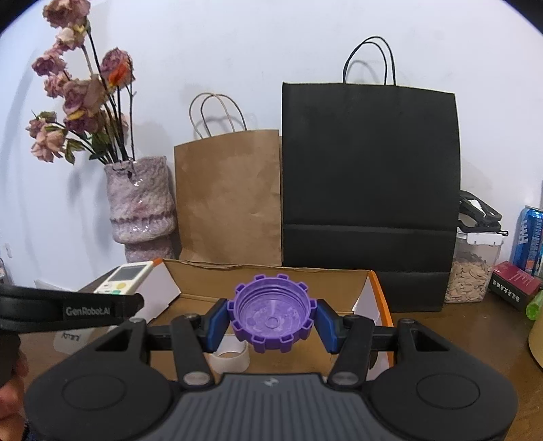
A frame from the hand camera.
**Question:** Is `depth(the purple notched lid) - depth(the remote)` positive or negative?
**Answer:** Negative

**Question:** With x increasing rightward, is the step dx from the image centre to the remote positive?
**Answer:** No

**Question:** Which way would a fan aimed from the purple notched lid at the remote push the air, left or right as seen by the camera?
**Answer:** Left

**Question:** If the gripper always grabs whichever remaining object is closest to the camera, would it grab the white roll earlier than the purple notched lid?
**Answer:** No

